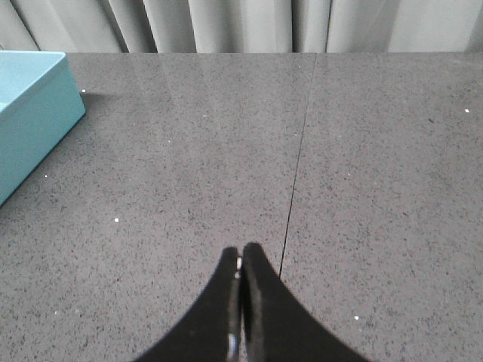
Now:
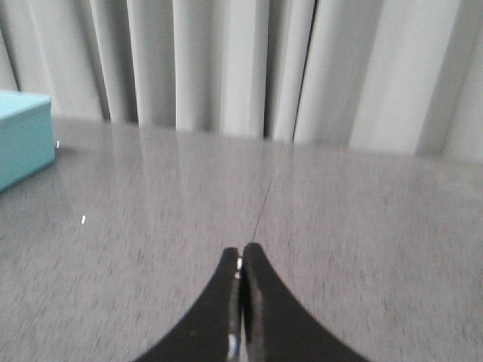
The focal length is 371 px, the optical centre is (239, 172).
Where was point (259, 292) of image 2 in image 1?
on the gripper
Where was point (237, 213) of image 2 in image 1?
[275, 156]
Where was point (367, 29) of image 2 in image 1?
out of view
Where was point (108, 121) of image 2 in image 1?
[127, 52]
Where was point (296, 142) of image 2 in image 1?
[330, 53]
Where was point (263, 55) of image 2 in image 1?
out of view
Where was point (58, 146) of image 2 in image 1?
[86, 94]
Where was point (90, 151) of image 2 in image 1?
[118, 96]
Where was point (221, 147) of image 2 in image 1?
[249, 72]
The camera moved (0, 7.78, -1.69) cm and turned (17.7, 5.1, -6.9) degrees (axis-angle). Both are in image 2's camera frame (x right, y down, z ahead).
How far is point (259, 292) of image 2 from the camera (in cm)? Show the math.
In image 1: it moves with the camera, so can't triangulate
Depth by eye ≈ 8.4 cm
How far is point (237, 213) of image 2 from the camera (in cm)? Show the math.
In image 1: (275, 156)
Lens distortion: small
With the camera's turn undone = (275, 156) rotated by (-17.7, -5.1, 6.9) degrees = (237, 275)
Parallax in y = 275 - 213 = 62 px
Pixels from centre = 275 - 172 = 103 px
Depth = (focal length · move down - pixels from centre · move ahead) / parallax = (371 · 7.78 - 103 · (-1.69)) / 62 = (2886.38 - (-174.07)) / 62 = 3060.45 / 62 = 49.4 cm
